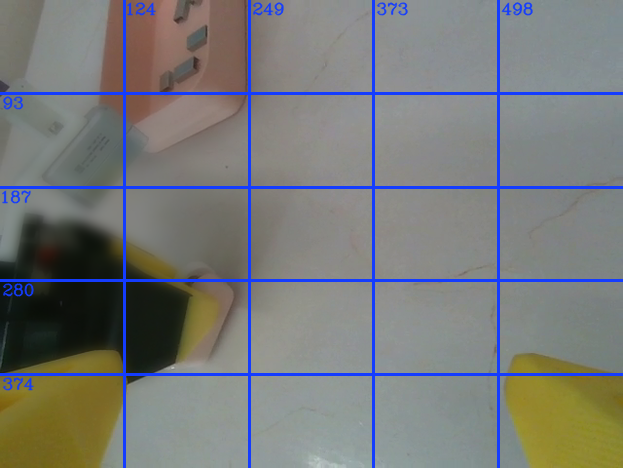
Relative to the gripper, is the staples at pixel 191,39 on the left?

Yes

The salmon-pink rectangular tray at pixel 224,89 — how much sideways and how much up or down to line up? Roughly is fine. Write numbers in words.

Left by sixty-one millimetres; up by forty-four millimetres

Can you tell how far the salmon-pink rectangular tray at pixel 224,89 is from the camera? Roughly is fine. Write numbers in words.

Two hundred fifty-seven millimetres

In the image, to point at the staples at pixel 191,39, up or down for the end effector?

Up

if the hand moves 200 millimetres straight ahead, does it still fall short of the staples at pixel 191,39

Yes

